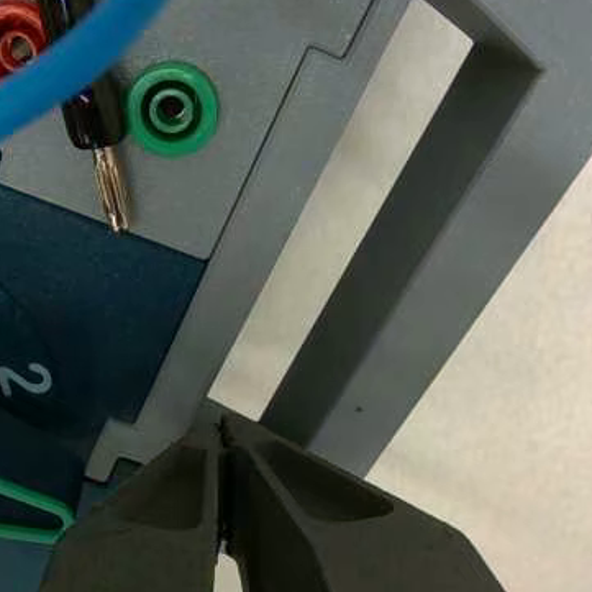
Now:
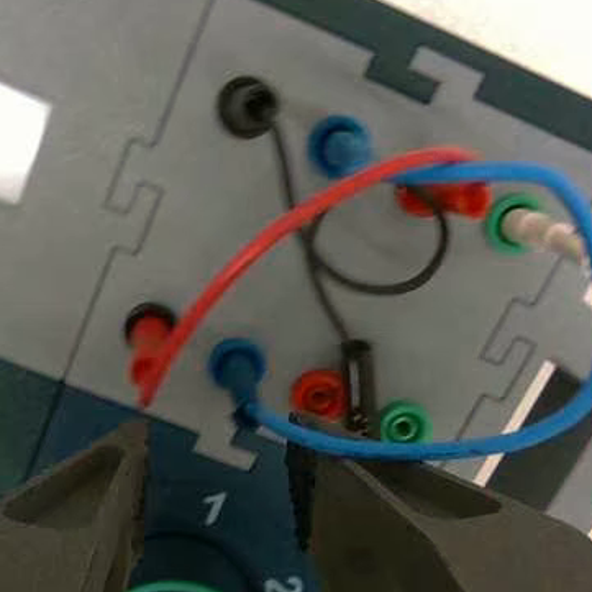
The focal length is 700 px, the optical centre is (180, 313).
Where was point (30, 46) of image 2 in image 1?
out of view
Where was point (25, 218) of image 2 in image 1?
out of view
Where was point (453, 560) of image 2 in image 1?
on the gripper
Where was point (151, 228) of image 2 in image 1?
out of view
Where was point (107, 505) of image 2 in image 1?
on the gripper
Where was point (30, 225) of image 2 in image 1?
out of view
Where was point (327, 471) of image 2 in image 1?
on the gripper
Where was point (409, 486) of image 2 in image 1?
on the gripper
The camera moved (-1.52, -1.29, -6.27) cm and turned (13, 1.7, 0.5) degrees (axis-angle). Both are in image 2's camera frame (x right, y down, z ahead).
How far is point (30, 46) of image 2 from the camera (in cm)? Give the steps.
In image 1: out of view, so can't triangulate
Depth ≈ 15.3 cm
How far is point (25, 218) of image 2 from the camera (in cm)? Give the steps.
In image 1: out of view, so can't triangulate
Depth ≈ 16.3 cm
